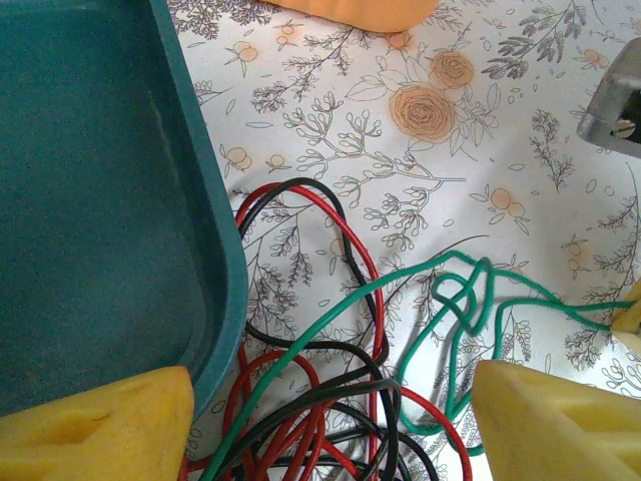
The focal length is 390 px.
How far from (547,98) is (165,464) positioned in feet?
0.881

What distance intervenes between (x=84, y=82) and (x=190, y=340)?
140mm

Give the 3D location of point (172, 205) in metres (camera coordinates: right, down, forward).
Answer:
(-0.069, -0.016, 0.178)

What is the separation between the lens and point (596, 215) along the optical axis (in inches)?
8.39

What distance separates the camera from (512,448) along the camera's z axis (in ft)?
0.247

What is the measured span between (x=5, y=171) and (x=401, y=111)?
196mm

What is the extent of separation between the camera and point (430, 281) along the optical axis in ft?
0.613

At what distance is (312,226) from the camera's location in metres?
0.188

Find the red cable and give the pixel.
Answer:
[357,243]

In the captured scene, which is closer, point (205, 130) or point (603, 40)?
point (205, 130)

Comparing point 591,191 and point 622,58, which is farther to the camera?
point 591,191

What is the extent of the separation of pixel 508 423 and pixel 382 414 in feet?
0.310

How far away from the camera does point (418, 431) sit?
0.161 metres

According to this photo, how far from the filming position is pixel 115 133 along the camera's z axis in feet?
0.610

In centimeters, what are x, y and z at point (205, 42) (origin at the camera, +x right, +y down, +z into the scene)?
(-6.6, -11.1, 21.7)

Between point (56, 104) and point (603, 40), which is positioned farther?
point (603, 40)

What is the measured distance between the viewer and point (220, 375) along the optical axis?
0.324 feet

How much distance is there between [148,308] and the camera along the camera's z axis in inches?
6.37
